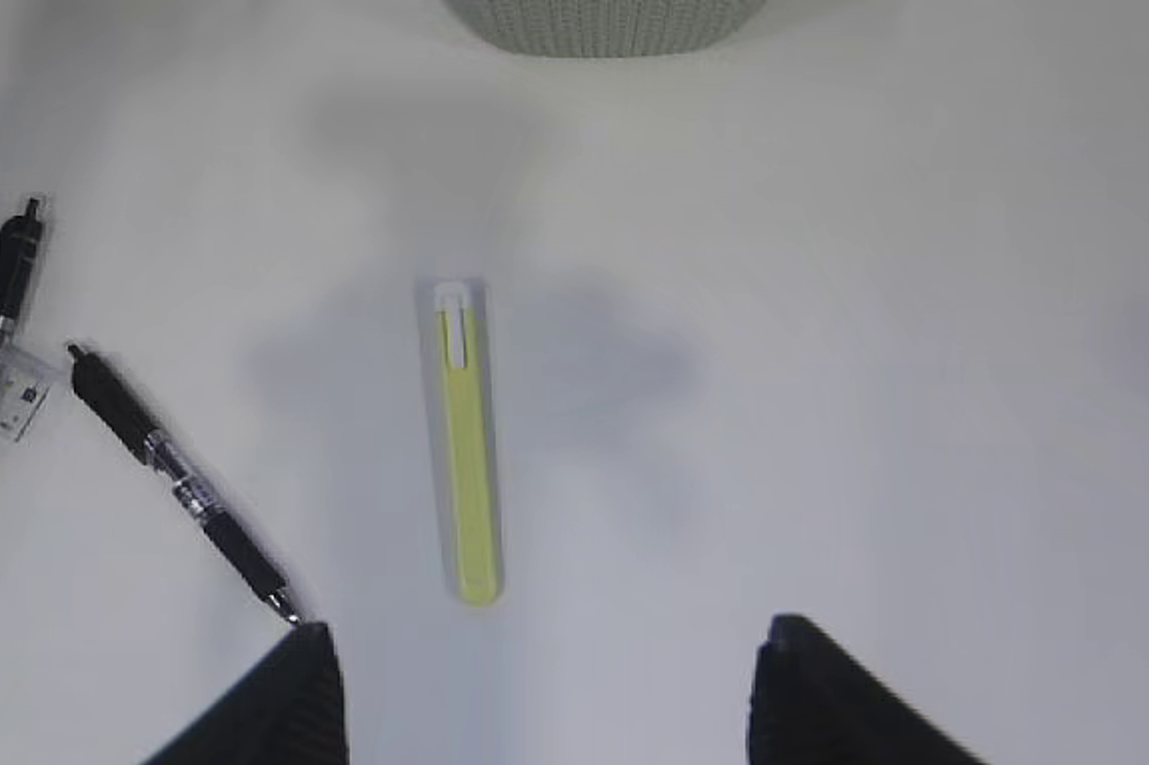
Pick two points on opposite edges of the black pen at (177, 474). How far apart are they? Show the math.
Actual size ≈ 13.6 cm
Edges: (72, 357), (296, 606)
Apparent size = √((296 - 72)² + (606 - 357)²) = 335 px
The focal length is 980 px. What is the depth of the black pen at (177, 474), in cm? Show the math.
Depth = focal length × actual size / apparent size = 980 × 13.6 / 335 = 39.8 cm
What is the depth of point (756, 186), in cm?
40.1
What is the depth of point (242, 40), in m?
0.421
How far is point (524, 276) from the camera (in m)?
0.401
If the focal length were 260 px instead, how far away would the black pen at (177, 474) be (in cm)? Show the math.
Depth = focal length × actual size / apparent size = 260 × 13.6 / 335 = 10.6 cm
